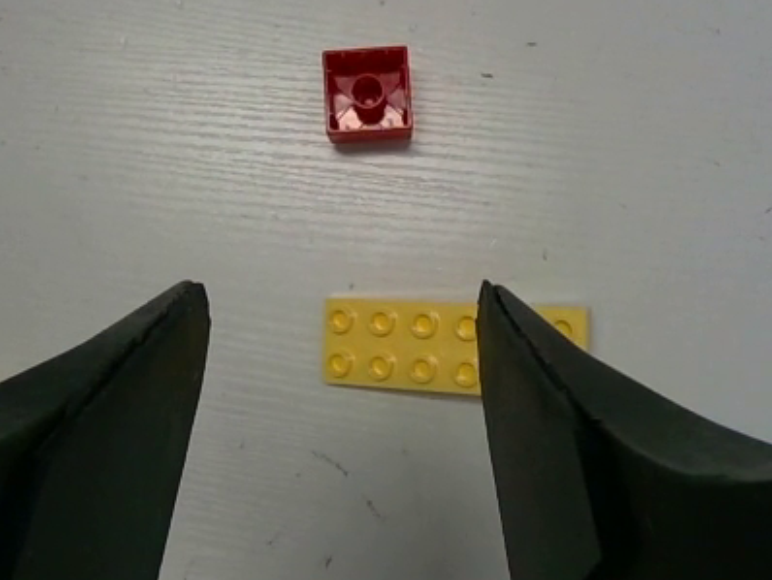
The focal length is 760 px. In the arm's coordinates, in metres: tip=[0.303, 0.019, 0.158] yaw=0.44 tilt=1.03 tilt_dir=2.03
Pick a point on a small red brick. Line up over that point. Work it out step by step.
Small red brick: pixel (369, 96)
Where the gripper would land: (371, 313)
Error right in the picture ≈ -0.001 m
Error up in the picture ≈ 0.081 m
Picture right, in the arm's axes = (cos(yaw), sin(yaw)) = (cos(0.44), sin(0.44)) = (0.905, 0.426)
Picture up, in the arm's axes = (-sin(yaw), cos(yaw)) = (-0.426, 0.905)
Move = error right × picture right + error up × picture up = -0.001 × (0.905, 0.426) + 0.081 × (-0.426, 0.905) = (-0.035, 0.073) m
New position = tip + move = (0.303, 0.019) + (-0.035, 0.073) = (0.268, 0.092) m
Length of the move = √((-0.035)² + 0.073²) = 0.081 m
Already lined up (within 0.02 m)? 0.081 ≥ 0.02, so no
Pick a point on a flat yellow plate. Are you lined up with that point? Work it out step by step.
Flat yellow plate: pixel (421, 346)
Where the gripper would land: (371, 313)
Error right in the picture ≈ 0.018 m
Error up in the picture ≈ -0.012 m
Picture right, in the arm's axes = (cos(yaw), sin(yaw)) = (cos(0.44), sin(0.44)) = (0.905, 0.426)
Picture up, in the arm's axes = (-sin(yaw), cos(yaw)) = (-0.426, 0.905)
Move = error right × picture right + error up × picture up = 0.018 × (0.905, 0.426) + (-0.012) × (-0.426, 0.905) = (0.021, -0.003) m
New position = tip + move = (0.303, 0.019) + (0.021, -0.003) = (0.324, 0.016) m
Length of the move = √(0.021² + (-0.003)²) = 0.021 m
Lined up (within 0.02 m)? 0.021 ≥ 0.02, so no
